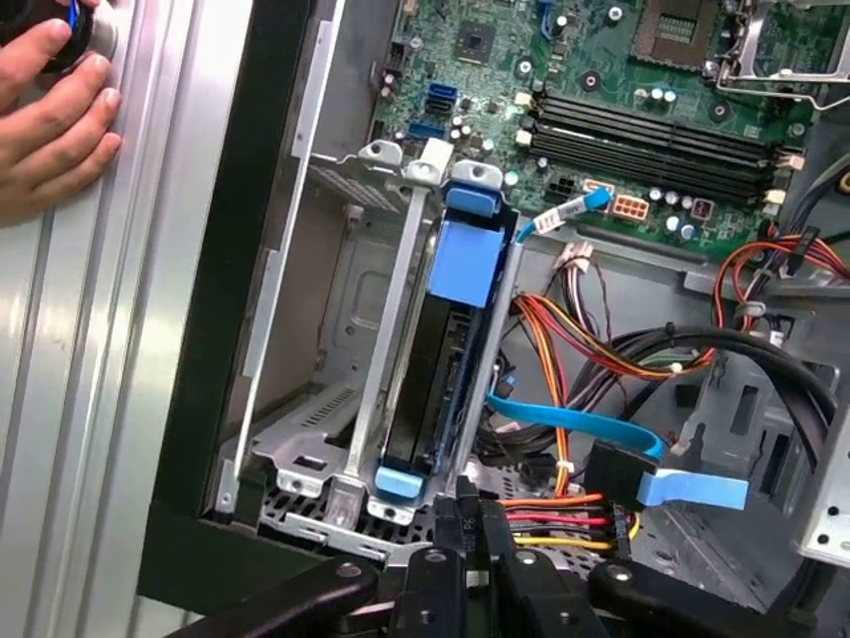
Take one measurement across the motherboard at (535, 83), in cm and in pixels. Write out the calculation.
Actual span ~ 23.7 cm
Endpoints: (391, 47), (800, 150)
Span in the image = sqrt((800 - 391)**2 + (150 - 47)**2) = 422 px
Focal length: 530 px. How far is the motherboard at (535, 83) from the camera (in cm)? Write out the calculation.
Depth = focal length * actual span / span in the image = 530 * 23.7 / 422 = 29.8 cm
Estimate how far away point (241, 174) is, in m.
0.170
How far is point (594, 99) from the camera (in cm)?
30.5
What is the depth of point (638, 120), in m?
0.299
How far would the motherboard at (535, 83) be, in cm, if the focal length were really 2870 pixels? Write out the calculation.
Depth = focal length * actual span / span in the image = 2870 * 23.7 / 422 = 161.2 cm
